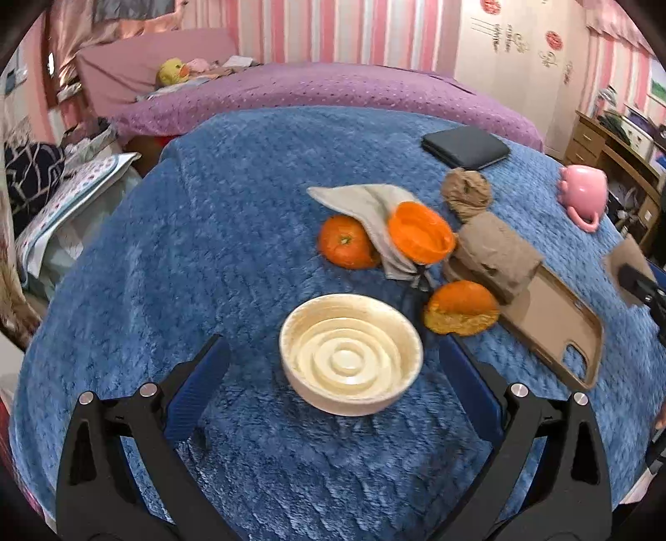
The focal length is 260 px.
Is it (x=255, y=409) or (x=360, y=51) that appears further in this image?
(x=360, y=51)

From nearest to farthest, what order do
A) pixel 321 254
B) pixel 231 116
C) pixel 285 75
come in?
pixel 321 254 → pixel 231 116 → pixel 285 75

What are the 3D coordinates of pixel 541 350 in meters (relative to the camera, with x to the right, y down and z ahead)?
(0.126, 0.051, 0.111)

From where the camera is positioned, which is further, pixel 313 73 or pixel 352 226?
pixel 313 73

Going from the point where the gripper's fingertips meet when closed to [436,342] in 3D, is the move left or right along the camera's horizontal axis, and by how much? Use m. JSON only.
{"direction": "right", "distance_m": 0.055}

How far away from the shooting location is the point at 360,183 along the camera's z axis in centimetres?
22.4

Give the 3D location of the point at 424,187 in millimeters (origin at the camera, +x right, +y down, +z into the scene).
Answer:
(88, -74, 229)

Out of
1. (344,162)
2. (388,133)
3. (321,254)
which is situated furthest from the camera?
(388,133)

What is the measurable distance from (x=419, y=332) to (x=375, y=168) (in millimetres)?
176

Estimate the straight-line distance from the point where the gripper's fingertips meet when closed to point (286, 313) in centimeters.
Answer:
2.6

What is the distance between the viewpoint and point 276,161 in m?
0.24

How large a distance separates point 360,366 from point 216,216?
6.08 inches

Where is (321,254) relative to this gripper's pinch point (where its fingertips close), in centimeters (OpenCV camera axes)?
(-0.7, -4.2, 3.2)

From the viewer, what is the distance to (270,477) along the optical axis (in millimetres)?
79

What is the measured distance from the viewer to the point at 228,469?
7.9 cm

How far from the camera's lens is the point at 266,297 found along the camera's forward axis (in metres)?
0.14

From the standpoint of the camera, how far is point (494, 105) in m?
0.84

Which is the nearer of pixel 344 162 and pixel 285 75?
pixel 344 162

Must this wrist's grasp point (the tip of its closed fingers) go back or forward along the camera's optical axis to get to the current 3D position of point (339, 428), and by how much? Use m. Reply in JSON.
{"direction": "back", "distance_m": 0.039}

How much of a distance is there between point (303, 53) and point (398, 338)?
2.97 metres

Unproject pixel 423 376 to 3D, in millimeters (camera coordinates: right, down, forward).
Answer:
(43, 53, 108)

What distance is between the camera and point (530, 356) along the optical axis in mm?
115

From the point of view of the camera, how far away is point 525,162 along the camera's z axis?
30.1cm

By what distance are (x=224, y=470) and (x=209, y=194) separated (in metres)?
0.21

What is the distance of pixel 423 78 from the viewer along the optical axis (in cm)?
117.7

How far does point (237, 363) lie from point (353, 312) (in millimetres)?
62

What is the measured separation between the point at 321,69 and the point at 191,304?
5.046ft
